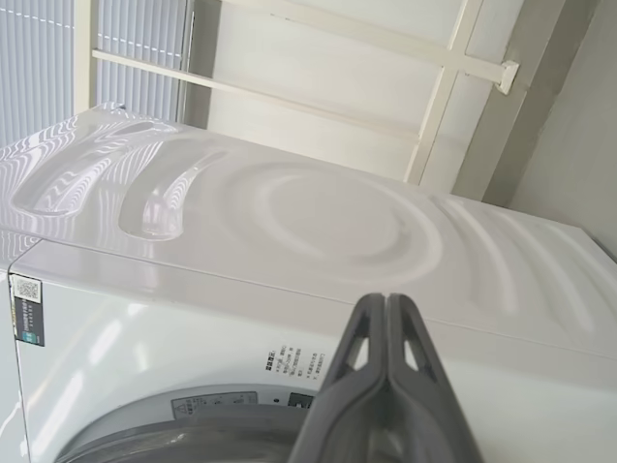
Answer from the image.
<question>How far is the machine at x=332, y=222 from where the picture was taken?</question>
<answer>521 millimetres</answer>
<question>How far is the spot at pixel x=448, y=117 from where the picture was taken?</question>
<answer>1066 millimetres</answer>
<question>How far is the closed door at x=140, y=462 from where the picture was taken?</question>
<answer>401 millimetres</answer>
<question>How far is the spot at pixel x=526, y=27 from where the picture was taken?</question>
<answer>962 millimetres</answer>
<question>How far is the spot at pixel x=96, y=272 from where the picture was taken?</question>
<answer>389 millimetres</answer>
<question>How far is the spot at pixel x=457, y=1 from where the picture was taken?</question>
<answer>994 millimetres</answer>
